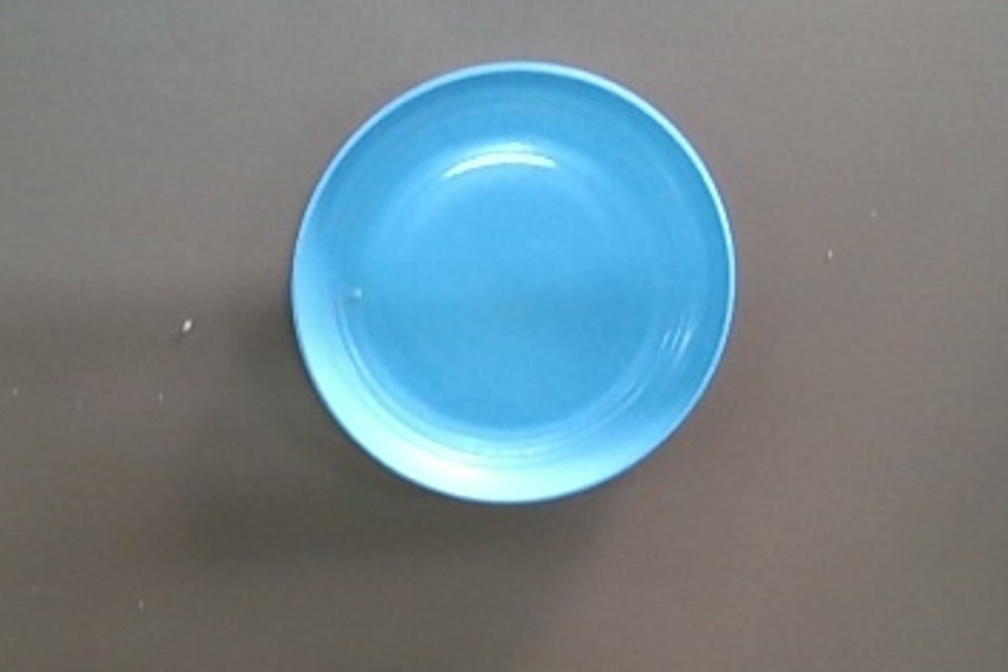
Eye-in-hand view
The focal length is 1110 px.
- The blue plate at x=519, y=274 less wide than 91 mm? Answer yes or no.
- No.
